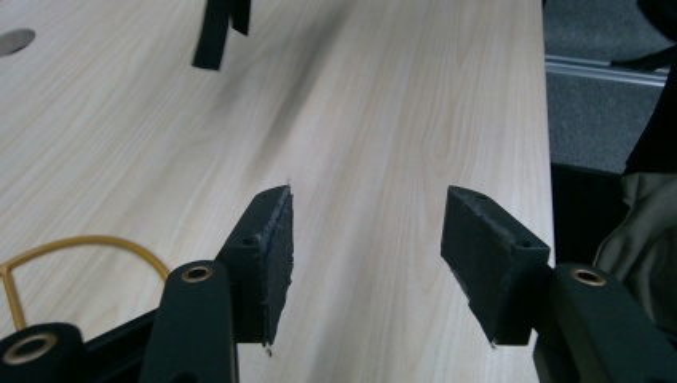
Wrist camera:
[request] How far does the camera sit from the dangling black strap located at 216,31? Report lengths in cm. Format: JSON
[reply] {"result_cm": 23.3}
[request] how far away is the stand located at 91,240 from the camera in this shot
Report lengths in cm. Format: JSON
[reply] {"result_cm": 22.2}
[request] Find the distance between the stand located at 91,240 and the dangling black strap located at 216,31. Report lengths in cm. Format: JSON
[reply] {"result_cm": 16.0}
[request] Which is more close to camera, the spot at pixel 562,118 or the spot at pixel 26,173? Format: JSON
[reply] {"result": "spot at pixel 26,173"}
[request] closer one? the spot at pixel 561,109 / the spot at pixel 409,163
Format: JSON
[reply] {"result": "spot at pixel 409,163"}
[request] Please identify which of the spot at pixel 404,267 and the spot at pixel 304,99 is nearest the camera. Format: JSON
[reply] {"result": "spot at pixel 404,267"}
[request] What's the distance to the spot at pixel 292,160 from the camera position? Report lengths in cm. Format: JSON
[reply] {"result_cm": 24.8}
